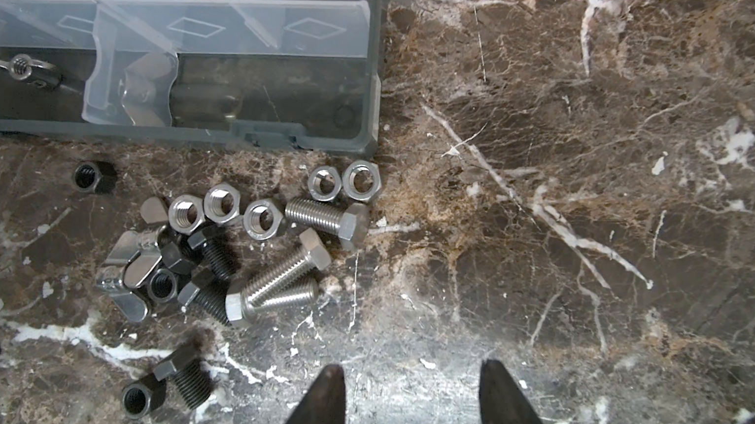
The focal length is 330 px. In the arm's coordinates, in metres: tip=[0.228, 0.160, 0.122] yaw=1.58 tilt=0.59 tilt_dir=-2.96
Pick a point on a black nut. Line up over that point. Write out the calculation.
Black nut: at (93, 176)
Spot straight below the gripper: (432, 299)
Offset right in the picture ≈ -0.233 m
Offset up in the picture ≈ 0.077 m
Picture right, in the arm's axes = (cos(yaw), sin(yaw)) = (cos(1.58), sin(1.58)) = (-0.009, 1.000)
Picture up, in the arm's axes = (-sin(yaw), cos(yaw)) = (-1.000, -0.009)
Move = offset right × picture right + offset up × picture up = -0.233 × (-0.009, 1.000) + 0.077 × (-1.000, -0.009) = (-0.075, -0.234) m
New position = tip + move = (0.228, 0.160) + (-0.075, -0.234) = (0.153, -0.074) m
Length of the move = √((-0.075)² + (-0.234)²) = 0.246 m
Already lined up (within 0.02 m)? 0.246 ≥ 0.02, so no
